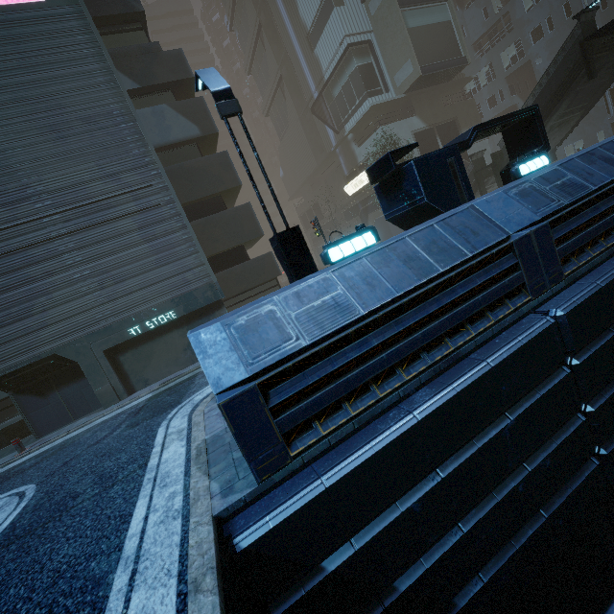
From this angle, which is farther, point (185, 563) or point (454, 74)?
point (454, 74)

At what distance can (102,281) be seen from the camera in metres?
12.4

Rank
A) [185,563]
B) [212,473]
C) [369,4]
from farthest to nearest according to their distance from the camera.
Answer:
1. [369,4]
2. [212,473]
3. [185,563]

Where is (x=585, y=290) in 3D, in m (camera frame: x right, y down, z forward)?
(5.00, -0.30, 5.50)

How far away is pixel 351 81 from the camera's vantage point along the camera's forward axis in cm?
2805

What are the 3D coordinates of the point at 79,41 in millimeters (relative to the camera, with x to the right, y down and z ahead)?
(-9034, -10517, 12172)

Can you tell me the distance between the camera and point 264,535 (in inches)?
134

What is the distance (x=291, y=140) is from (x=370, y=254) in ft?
137

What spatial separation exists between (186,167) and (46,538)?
1614 centimetres

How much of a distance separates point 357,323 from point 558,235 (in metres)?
4.56

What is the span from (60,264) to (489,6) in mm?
49163

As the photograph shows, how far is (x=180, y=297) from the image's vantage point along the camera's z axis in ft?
44.0

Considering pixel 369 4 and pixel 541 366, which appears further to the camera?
pixel 369 4

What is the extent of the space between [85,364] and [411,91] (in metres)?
31.7

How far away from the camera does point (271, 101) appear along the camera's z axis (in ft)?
135

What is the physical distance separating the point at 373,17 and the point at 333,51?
13.0ft

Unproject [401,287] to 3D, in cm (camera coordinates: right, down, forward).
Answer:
(146, -30, 474)

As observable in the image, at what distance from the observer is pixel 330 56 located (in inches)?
1109

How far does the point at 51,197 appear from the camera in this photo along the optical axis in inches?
466

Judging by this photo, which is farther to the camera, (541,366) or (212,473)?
(541,366)

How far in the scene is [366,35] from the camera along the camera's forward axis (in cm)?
2645

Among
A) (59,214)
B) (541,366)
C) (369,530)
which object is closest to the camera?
(369,530)

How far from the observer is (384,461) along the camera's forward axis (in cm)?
395
